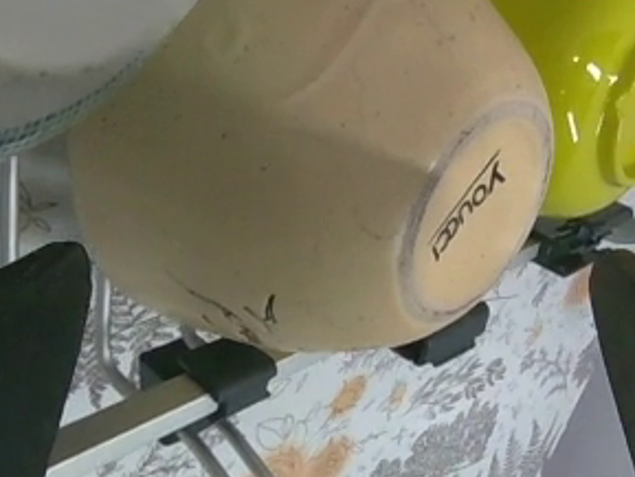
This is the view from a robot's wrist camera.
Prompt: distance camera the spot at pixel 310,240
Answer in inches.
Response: 6

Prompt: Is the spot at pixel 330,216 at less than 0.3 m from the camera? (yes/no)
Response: yes

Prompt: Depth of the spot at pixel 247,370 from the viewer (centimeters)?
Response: 21

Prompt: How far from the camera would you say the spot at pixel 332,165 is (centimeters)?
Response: 15

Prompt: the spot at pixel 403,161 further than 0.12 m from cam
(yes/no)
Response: yes

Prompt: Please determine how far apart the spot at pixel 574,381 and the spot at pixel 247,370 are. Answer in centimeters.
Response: 49

